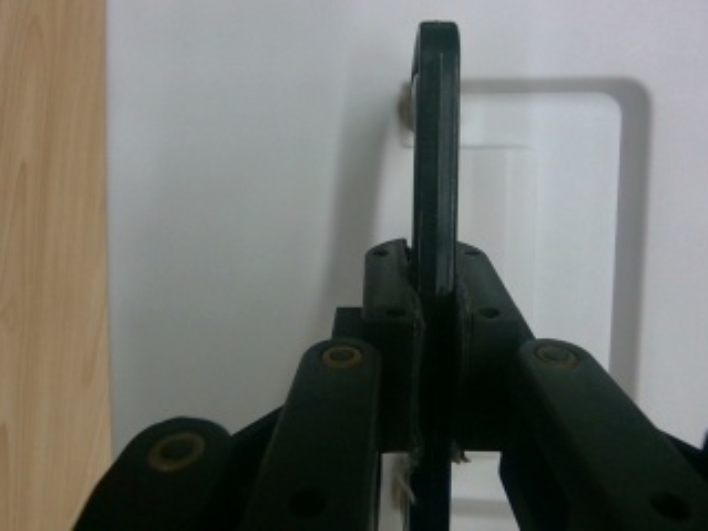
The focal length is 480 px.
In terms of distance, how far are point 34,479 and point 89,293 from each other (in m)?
0.132

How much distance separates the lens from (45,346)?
0.332m

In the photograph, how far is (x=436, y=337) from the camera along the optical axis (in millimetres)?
87

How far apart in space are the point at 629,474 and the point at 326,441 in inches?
1.32

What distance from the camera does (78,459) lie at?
1.083 feet

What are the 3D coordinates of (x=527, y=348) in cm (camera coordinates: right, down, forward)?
(2.7, 1.3, 7.4)

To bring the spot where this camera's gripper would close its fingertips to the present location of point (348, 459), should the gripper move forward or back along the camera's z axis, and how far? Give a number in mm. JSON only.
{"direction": "back", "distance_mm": 58}

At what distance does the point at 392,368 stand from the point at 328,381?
0.048 ft

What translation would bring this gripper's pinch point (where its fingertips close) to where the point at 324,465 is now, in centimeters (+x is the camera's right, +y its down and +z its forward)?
(-1.8, 1.5, -5.9)

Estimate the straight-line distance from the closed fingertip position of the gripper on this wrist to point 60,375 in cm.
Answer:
31.2

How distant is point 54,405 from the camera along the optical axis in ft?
1.087

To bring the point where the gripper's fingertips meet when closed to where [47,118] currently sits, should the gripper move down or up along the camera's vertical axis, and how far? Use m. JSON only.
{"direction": "up", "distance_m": 0.107}

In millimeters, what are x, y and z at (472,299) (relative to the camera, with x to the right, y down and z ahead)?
(21, 6, 85)

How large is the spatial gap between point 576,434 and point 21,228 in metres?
0.377

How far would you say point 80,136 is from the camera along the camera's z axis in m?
0.330

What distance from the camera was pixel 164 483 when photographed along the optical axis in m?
0.053

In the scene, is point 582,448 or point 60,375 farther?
point 60,375

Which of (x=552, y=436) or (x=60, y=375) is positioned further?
(x=60, y=375)

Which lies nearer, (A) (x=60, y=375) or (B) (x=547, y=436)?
(B) (x=547, y=436)

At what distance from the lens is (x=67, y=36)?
1.087 feet

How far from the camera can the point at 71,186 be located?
0.330m

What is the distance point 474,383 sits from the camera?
3.10 inches

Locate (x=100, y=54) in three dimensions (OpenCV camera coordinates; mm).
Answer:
(-170, -142, 330)

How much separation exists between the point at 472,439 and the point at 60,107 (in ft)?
1.178
